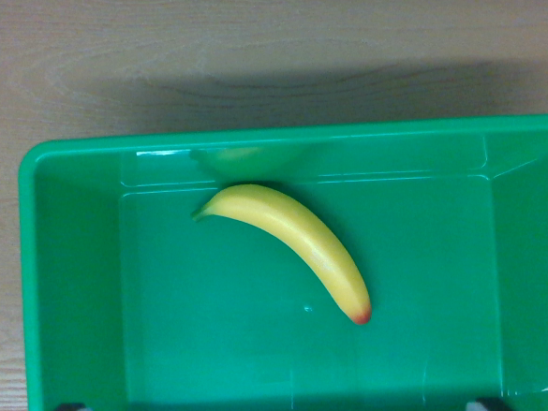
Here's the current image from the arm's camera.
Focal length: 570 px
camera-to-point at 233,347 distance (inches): 20.8
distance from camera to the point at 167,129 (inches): 21.5
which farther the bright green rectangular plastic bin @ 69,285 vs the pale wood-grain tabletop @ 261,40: pale wood-grain tabletop
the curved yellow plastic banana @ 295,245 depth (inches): 19.6
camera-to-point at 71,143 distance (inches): 16.1
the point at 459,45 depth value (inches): 20.9
